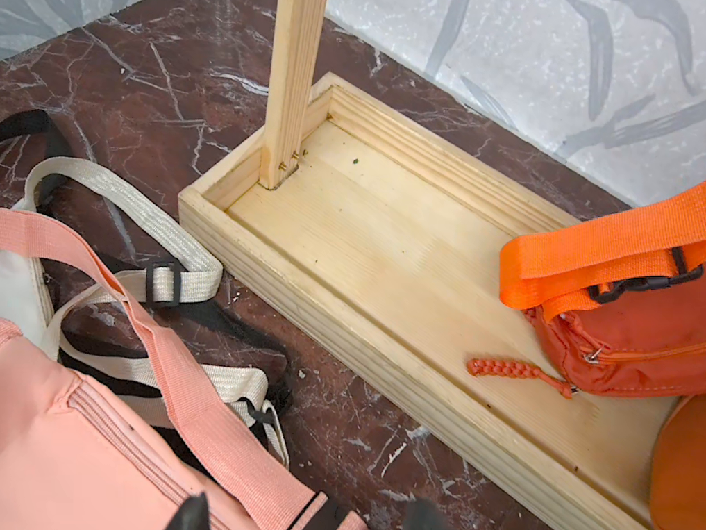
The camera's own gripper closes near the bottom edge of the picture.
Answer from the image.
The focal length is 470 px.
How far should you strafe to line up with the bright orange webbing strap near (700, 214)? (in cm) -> It comes to 23.5 cm to the right.
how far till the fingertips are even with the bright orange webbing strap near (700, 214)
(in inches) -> 7.8 in along the approach axis.
